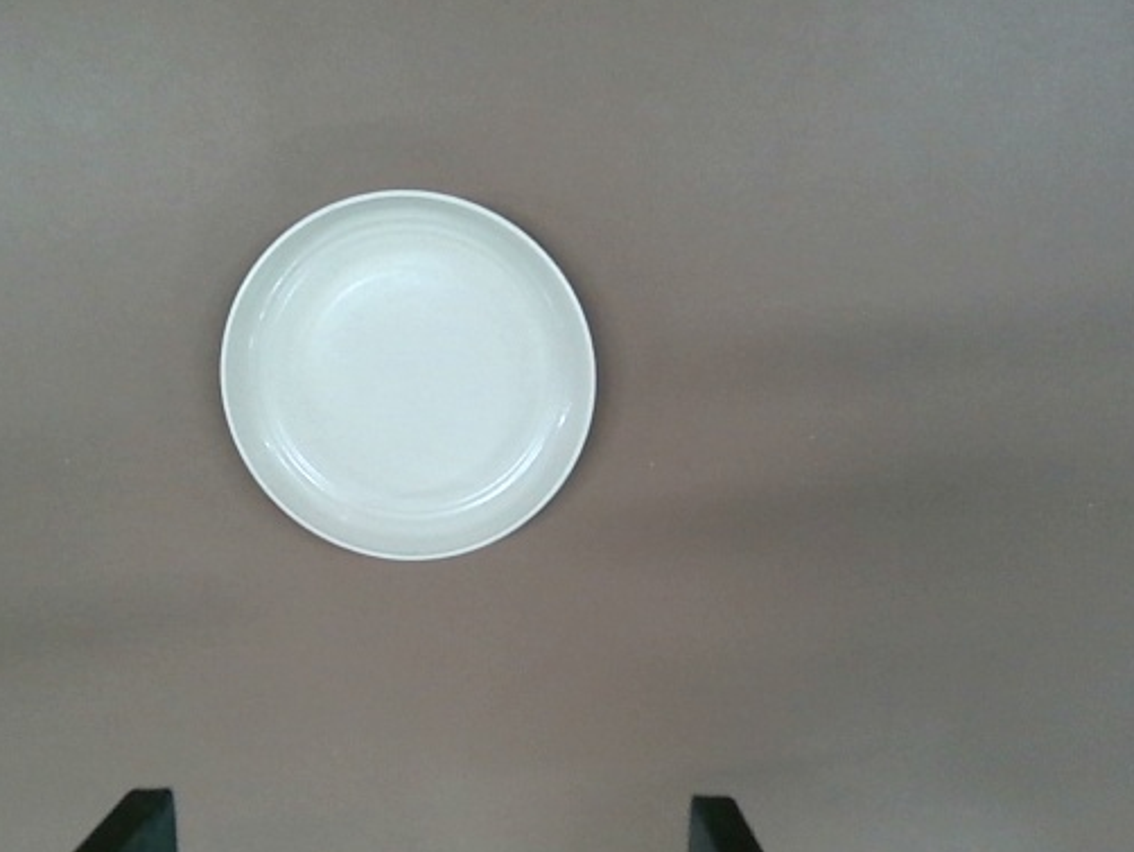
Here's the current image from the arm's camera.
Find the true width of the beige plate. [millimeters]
About 199 mm.
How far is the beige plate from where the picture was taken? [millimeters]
482 mm, roughly.
